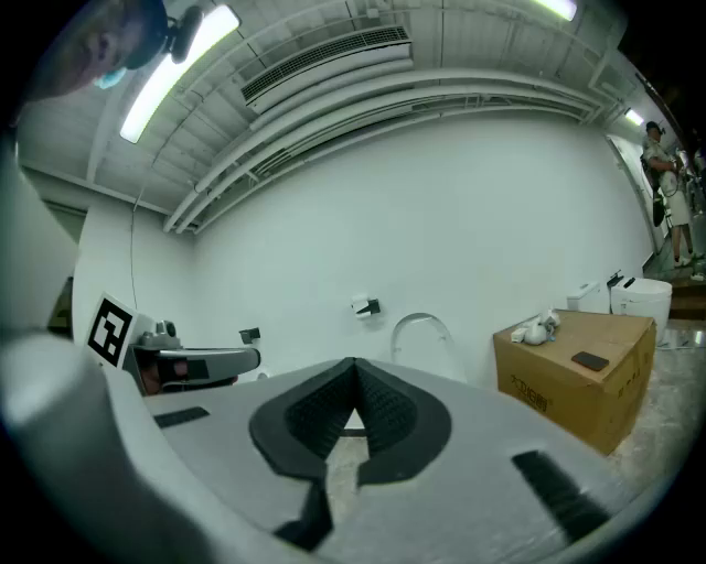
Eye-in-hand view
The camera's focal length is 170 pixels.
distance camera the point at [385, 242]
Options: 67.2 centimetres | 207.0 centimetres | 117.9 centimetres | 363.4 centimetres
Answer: 117.9 centimetres
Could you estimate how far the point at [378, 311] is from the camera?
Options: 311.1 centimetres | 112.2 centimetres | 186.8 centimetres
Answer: 112.2 centimetres
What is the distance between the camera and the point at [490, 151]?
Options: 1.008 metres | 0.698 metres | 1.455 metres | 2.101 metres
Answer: 1.008 metres
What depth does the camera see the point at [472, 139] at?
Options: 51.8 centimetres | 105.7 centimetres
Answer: 105.7 centimetres
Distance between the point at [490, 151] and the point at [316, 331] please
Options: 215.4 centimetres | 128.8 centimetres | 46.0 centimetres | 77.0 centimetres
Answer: 215.4 centimetres
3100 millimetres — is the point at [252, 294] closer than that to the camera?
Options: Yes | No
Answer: Yes
